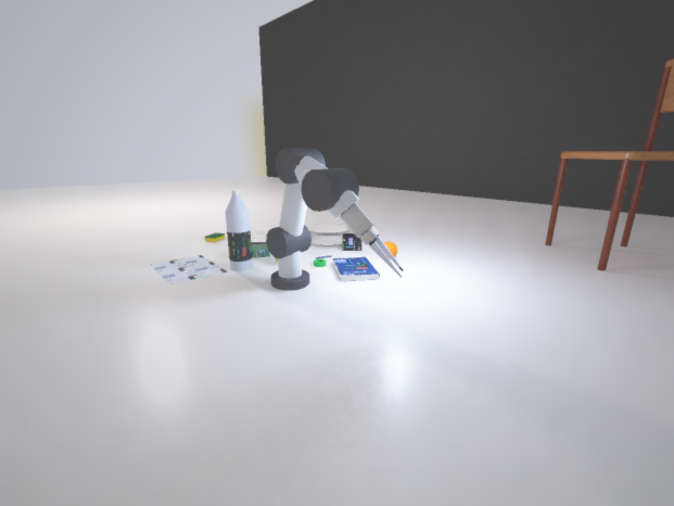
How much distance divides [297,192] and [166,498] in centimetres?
78.9

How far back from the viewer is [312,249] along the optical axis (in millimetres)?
1629

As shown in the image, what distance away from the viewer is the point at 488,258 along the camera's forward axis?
58.59 inches

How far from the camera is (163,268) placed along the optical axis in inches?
53.13

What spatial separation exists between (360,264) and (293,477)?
0.91 meters

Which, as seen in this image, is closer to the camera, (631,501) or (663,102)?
(631,501)

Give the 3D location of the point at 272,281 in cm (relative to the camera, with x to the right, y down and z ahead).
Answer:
(-21.9, 9.8, 115.5)

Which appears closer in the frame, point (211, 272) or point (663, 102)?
point (211, 272)

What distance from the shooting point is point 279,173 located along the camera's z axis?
1.03 meters

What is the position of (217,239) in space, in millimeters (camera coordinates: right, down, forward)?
(-623, -72, 1759)

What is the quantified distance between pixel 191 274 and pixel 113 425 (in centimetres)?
76.3

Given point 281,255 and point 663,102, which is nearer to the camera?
point 281,255

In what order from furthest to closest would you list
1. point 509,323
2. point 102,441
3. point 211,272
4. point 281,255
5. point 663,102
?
1. point 663,102
2. point 211,272
3. point 281,255
4. point 509,323
5. point 102,441

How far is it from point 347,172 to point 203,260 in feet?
2.86

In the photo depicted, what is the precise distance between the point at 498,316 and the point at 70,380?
1.05 meters

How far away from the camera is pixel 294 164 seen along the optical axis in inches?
38.55

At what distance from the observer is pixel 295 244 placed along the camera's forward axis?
3.651ft

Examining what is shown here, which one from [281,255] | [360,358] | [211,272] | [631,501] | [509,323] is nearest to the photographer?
[631,501]

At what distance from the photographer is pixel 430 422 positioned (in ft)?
1.92

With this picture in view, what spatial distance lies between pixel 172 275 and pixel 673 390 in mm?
1446

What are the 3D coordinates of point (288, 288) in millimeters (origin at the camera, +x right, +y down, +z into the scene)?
(-164, 118, 1133)

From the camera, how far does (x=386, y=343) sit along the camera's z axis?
82.6 centimetres

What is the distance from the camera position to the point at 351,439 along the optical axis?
55.1 centimetres
